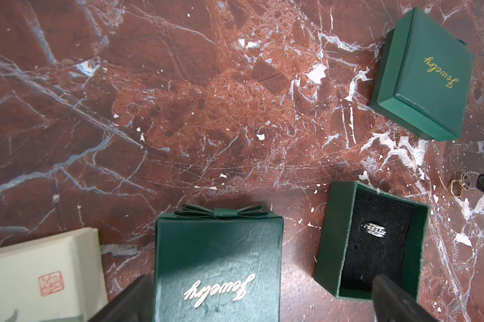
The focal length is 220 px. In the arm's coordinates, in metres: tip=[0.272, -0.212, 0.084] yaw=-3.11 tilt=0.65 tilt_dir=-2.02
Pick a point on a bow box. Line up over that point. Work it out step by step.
Bow box: pixel (217, 266)
Spot straight below the gripper: (237, 254)
Error right in the image ≈ -0.012 m
Error up in the image ≈ -0.007 m
Image right, in the arm's axes = (cos(yaw), sin(yaw)) = (cos(-3.11), sin(-3.11)) = (-1.000, -0.032)
Image up, in the arm's axes = (-sin(yaw), cos(yaw)) = (0.032, -1.000)
Move = error right * image right + error up * image up = -0.012 * (-1.000, -0.032) + (-0.007) * (0.032, -1.000) = (0.012, 0.007) m
New position = tip + move = (0.272, -0.212) + (0.012, 0.007) = (0.284, -0.205) m
Distance to move = sqrt(0.012^2 + 0.007^2) = 0.014 m
Lined up to begin with (within 0.02 m)? 0.014 < 0.02, so yes
